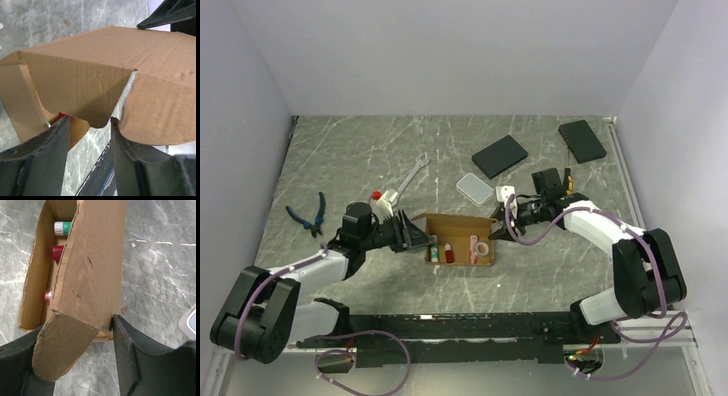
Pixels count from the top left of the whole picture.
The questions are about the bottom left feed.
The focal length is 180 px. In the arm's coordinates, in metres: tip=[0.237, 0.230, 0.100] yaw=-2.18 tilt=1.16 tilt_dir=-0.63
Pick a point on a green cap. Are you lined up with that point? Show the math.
Green cap: pixel (62, 227)
Going straight down, the gripper lands at: (88, 319)
Gap right in the image ≈ -0.039 m
Gap up in the image ≈ 0.143 m
Image right, in the arm's axes = (cos(yaw), sin(yaw)) = (cos(-2.18), sin(-2.18)) = (-0.572, -0.820)
Image up, in the arm's axes = (-sin(yaw), cos(yaw)) = (0.820, -0.572)
Move = gap right · image right + gap up · image up = -0.039 · (-0.572, -0.820) + 0.143 · (0.820, -0.572) = (0.140, -0.050) m
Target = tip + move = (0.237, 0.230) + (0.140, -0.050) = (0.377, 0.180) m
Length of the move = √(0.140² + (-0.050)²) = 0.149 m
Lined up (within 0.02 m)? 0.149 ≥ 0.02, so no
